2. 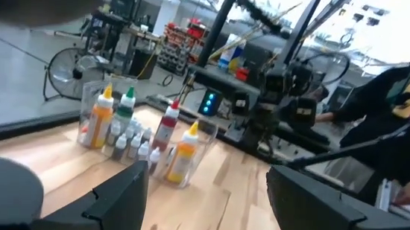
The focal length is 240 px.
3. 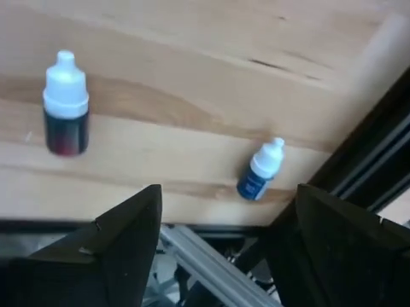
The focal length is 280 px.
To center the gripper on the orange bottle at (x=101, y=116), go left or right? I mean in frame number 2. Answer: left
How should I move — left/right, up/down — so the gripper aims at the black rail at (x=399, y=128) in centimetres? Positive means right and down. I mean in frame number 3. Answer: +10.8, -1.0
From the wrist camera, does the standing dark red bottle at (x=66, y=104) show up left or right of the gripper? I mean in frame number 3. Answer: left
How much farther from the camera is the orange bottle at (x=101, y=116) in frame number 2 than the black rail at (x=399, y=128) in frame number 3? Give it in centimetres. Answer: 24.5
